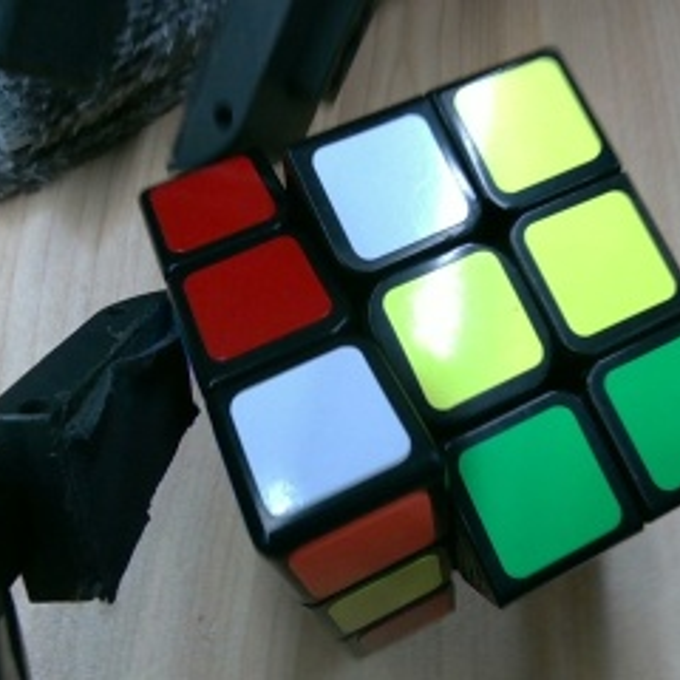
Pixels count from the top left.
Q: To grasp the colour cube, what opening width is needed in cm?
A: about 5.0 centimeters
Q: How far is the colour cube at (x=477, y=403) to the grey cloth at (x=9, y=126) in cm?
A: about 12.0 centimeters
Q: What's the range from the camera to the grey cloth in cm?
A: about 12.7 centimeters
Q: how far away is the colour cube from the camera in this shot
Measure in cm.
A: about 6.0 centimeters
